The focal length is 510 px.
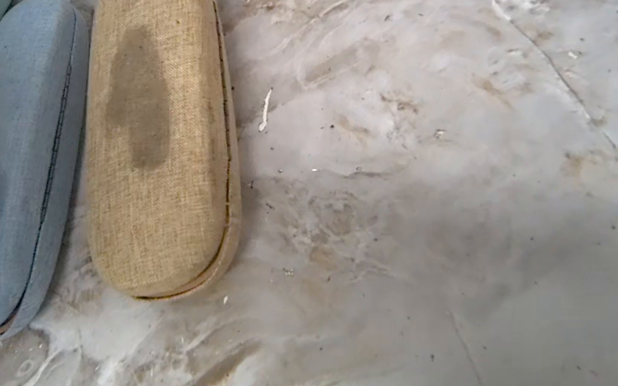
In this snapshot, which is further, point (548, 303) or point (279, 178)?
point (279, 178)

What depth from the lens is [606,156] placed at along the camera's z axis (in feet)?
0.591

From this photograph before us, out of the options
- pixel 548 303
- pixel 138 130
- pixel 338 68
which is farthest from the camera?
pixel 338 68

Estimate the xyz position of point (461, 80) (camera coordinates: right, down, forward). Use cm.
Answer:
(5.8, -4.1, 20.0)

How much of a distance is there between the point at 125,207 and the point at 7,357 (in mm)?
98

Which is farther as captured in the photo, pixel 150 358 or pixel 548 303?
pixel 150 358

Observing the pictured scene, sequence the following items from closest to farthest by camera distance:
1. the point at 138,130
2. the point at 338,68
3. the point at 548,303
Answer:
the point at 548,303, the point at 138,130, the point at 338,68

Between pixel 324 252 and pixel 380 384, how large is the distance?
0.152ft

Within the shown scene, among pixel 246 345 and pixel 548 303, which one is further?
pixel 246 345

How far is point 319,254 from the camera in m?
0.198

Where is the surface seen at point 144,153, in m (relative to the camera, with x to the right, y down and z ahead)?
(-0.065, -0.015, 0.192)

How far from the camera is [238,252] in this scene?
0.207m

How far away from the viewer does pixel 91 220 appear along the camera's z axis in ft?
0.639

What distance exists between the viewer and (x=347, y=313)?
0.189 meters

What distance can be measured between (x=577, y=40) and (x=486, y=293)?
0.306 ft

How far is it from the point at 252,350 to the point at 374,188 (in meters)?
0.073

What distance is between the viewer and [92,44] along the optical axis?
21.6cm

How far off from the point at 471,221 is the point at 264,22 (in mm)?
124

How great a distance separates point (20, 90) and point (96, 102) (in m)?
0.048

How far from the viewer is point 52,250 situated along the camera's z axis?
0.695ft

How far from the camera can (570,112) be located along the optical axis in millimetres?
187

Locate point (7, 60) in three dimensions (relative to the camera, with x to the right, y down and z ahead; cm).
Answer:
(-14.8, -6.0, 23.0)

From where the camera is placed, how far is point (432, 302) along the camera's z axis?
18.3 centimetres
